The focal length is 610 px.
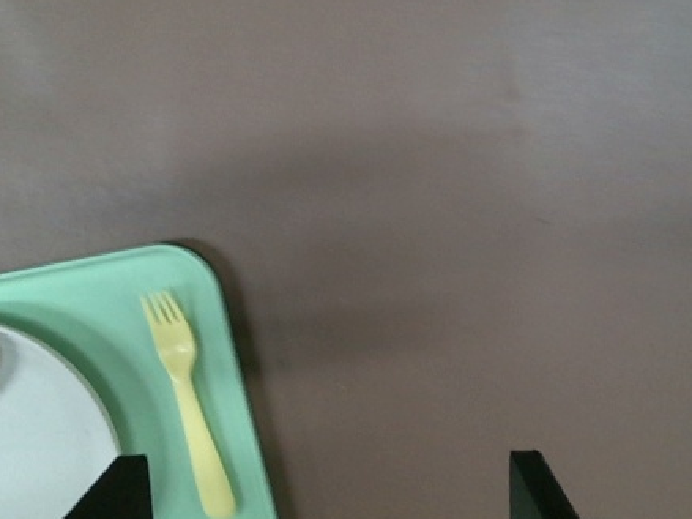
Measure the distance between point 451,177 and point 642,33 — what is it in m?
0.126

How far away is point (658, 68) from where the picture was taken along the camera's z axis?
31.6 centimetres

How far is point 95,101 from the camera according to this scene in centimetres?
37.2

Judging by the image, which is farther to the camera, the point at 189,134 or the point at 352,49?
the point at 189,134

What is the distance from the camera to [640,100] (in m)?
0.321

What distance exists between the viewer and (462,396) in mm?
374

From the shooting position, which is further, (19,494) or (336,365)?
(19,494)

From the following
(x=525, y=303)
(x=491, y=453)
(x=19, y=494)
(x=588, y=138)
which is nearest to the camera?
(x=588, y=138)

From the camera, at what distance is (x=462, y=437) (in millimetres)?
380

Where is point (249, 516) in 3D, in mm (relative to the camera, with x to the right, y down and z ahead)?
(-63, 170, 410)

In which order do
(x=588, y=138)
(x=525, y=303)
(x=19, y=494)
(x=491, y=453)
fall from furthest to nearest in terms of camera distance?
(x=19, y=494) → (x=491, y=453) → (x=525, y=303) → (x=588, y=138)

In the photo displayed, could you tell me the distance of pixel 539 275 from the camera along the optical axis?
350 mm

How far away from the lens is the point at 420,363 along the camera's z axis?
0.374m

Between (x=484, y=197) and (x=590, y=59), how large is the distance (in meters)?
0.094

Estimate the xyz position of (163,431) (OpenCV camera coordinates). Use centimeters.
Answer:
(-11.9, 11.2, 40.7)

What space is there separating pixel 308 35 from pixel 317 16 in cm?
1.2

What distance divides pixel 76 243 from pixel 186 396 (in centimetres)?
12.0

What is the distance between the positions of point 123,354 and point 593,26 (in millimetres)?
343

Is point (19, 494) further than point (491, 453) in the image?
Yes

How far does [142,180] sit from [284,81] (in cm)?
10.8

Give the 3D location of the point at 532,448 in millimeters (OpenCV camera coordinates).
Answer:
(115, 116, 374)

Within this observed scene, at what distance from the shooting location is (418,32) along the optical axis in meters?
0.332

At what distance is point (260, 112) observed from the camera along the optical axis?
35.7 centimetres
